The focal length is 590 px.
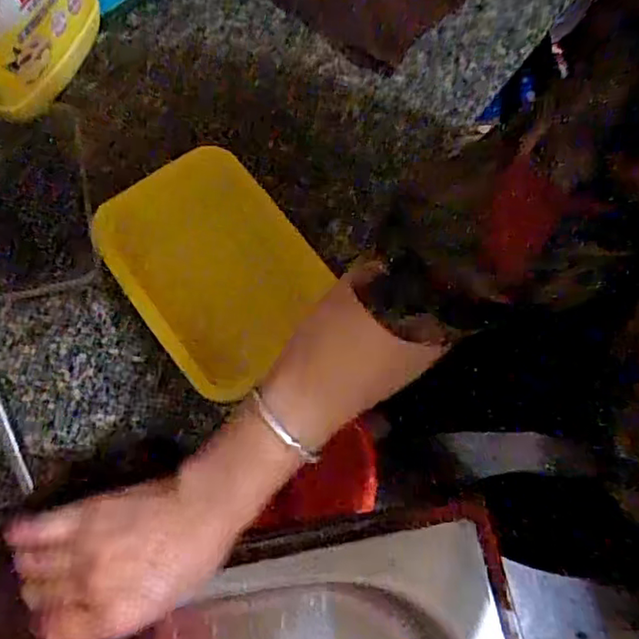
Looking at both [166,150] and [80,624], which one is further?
[166,150]

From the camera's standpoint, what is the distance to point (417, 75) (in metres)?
0.57

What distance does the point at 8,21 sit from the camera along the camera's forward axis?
0.42 meters

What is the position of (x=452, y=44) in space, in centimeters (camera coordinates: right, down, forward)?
(13.3, -28.1, 58.6)

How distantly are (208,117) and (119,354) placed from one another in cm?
25.4

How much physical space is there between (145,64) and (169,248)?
223 mm

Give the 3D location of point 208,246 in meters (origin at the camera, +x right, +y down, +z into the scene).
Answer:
(-0.093, -0.063, 0.481)

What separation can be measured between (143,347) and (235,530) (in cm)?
18.3

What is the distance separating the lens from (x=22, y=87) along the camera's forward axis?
464 mm

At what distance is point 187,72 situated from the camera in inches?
22.68

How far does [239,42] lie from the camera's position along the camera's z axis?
58.2 cm

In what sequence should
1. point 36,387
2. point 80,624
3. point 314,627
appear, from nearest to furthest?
point 80,624
point 36,387
point 314,627

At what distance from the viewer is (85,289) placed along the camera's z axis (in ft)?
1.58

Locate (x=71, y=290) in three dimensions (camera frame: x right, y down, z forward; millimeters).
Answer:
(-207, -26, 479)

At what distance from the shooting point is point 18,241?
477 millimetres

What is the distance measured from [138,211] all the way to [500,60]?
398 mm

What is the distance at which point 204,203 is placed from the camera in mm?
484

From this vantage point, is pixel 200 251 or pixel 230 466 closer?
pixel 230 466

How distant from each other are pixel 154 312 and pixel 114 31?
30.1 centimetres

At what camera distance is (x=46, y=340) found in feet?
1.53

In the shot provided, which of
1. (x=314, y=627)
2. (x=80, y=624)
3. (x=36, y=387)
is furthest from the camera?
(x=314, y=627)

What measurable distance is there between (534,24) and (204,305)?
0.47 meters

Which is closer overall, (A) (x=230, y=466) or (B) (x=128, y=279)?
(A) (x=230, y=466)
